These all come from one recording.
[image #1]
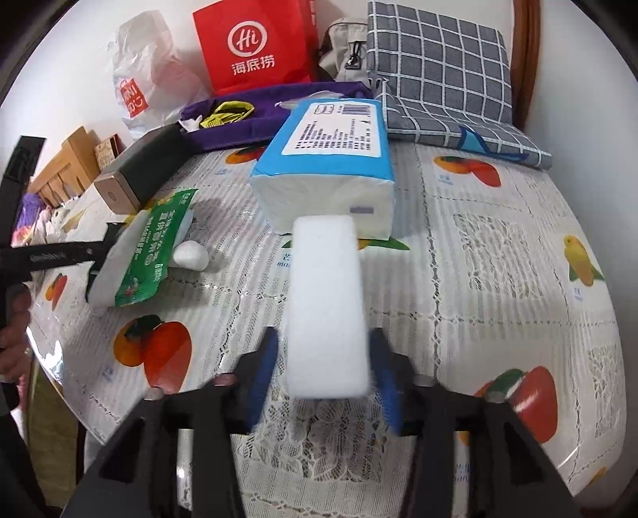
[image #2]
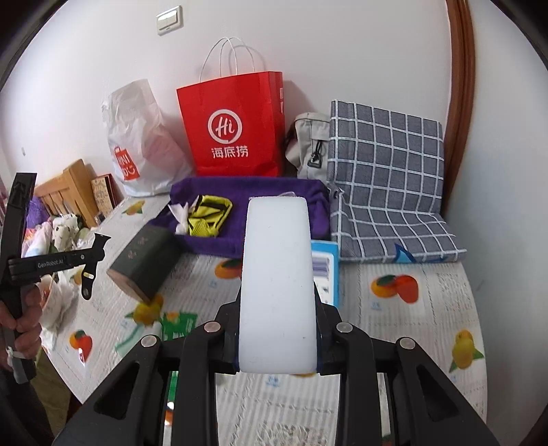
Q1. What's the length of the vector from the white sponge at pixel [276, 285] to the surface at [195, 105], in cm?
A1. approximately 48.2 centimeters

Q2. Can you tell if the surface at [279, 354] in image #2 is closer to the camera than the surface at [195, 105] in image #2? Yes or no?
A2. yes

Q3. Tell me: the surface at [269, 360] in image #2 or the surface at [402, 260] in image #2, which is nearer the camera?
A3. the surface at [269, 360] in image #2

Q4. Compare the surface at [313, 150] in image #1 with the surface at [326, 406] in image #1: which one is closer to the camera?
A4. the surface at [326, 406] in image #1

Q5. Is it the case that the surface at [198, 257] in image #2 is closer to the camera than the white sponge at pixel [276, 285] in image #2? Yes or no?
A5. no

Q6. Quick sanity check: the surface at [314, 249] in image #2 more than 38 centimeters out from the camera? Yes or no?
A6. no

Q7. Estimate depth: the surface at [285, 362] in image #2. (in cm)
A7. approximately 6.7 centimeters

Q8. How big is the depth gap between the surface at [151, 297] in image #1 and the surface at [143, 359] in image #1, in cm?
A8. approximately 2.9 centimeters

